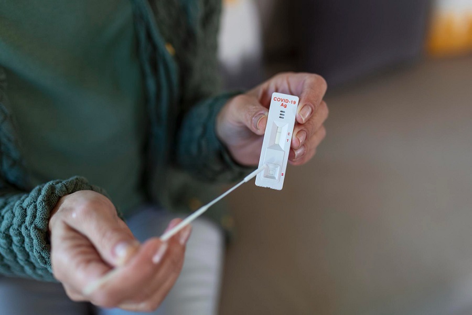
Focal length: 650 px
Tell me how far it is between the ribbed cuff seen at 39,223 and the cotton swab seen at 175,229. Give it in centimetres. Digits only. 9.8
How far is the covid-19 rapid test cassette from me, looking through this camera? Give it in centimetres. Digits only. 47.8
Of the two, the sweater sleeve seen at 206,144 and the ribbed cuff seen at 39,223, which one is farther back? sweater sleeve
